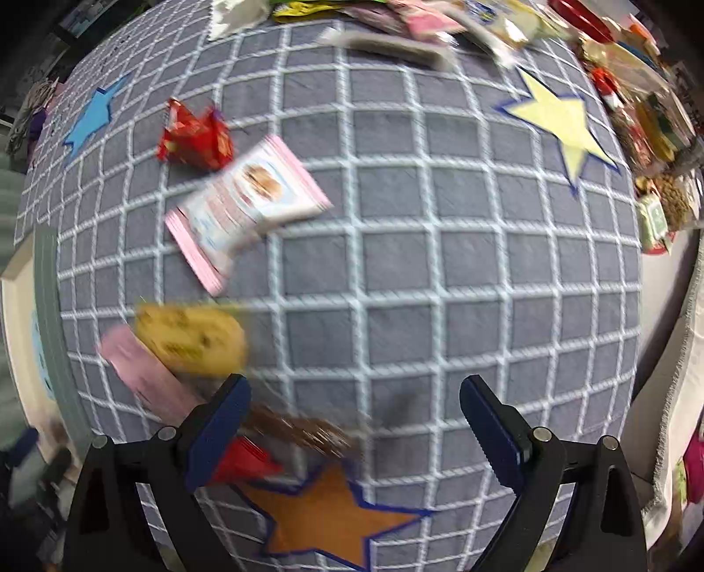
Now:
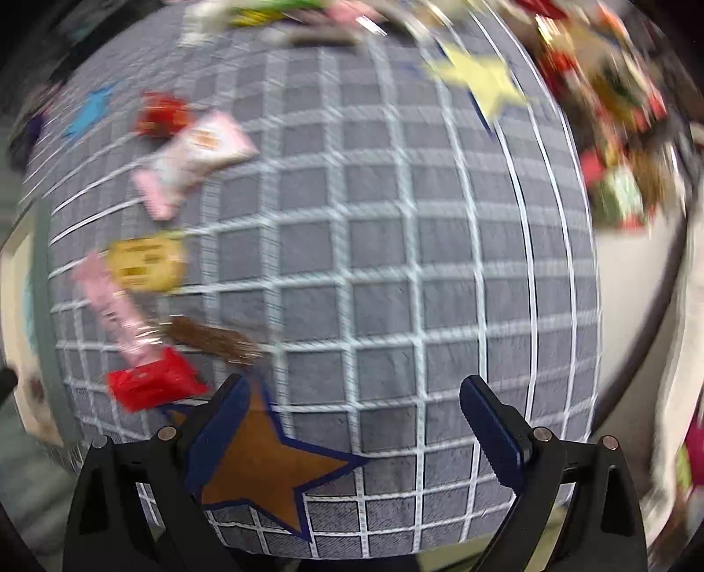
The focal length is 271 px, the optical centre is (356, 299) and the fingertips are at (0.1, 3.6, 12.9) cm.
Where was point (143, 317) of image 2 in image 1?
[196, 399]
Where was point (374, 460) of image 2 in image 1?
[442, 512]
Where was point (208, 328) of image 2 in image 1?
[286, 415]
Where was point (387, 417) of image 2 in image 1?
[460, 479]
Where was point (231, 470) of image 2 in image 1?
[306, 527]
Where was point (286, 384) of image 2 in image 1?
[372, 463]
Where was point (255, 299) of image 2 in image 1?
[345, 390]
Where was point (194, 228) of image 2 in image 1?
[259, 301]
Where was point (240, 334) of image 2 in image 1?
[326, 423]
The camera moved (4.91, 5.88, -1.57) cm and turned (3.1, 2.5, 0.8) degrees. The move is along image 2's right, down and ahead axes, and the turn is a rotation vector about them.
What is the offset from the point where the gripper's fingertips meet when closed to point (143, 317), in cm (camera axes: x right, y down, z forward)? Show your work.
Match in image 1: (196, 399)
Lens distortion: too large to triangulate
Depth: about 15.3 cm
Right of the camera: about -15.6 cm
Down from the camera: about 1.3 cm
From the fingertips = (right, down, depth) - fingertips = (-15.6, 1.3, 15.3) - (0.1, 3.6, 12.9) = (-15.7, -2.3, 2.4) cm
Is that point where the fingertips would close? no
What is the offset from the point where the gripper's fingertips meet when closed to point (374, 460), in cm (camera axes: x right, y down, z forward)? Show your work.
Match in image 1: (442, 512)
Lens distortion: too large to triangulate
Depth: about 16.0 cm
Right of the camera: about 1.2 cm
Down from the camera: about 11.0 cm
From the fingertips = (right, down, depth) - fingertips = (1.2, 11.0, 16.0) - (0.1, 3.6, 12.9) = (1.1, 7.4, 3.1) cm
Is that point where the fingertips would close? no
